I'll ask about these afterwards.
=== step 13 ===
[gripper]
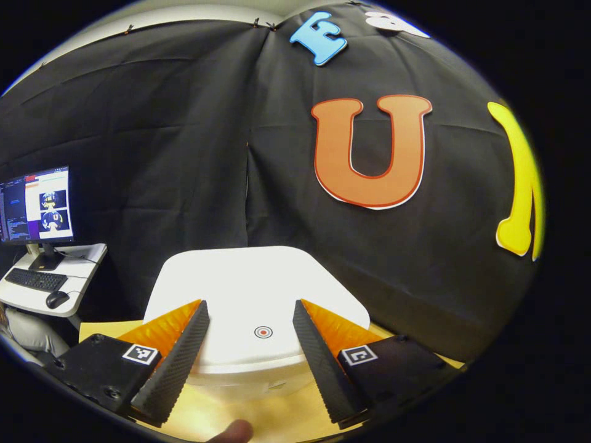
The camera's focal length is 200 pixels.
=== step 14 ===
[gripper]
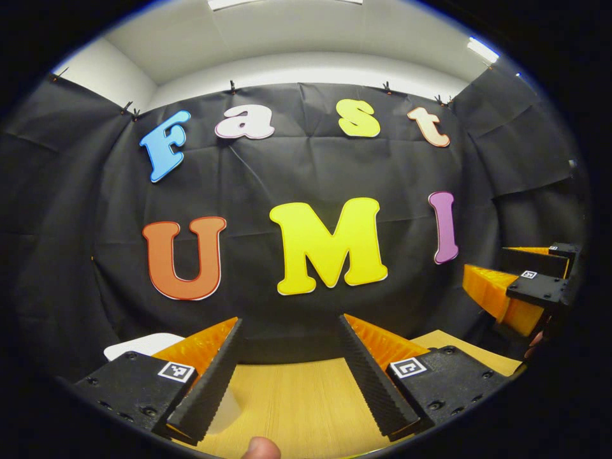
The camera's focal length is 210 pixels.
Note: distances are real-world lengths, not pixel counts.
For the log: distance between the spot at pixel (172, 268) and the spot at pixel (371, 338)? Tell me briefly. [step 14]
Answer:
About 22.4 inches.
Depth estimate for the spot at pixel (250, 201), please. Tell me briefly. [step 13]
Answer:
Maybe 26.6 inches.
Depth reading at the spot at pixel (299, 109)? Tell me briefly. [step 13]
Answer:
18.9 inches or so.
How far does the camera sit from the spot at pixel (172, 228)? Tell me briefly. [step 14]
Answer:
Somewhere near 19.9 inches.
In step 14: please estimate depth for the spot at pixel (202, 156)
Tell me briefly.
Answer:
Depth: 22.3 inches.
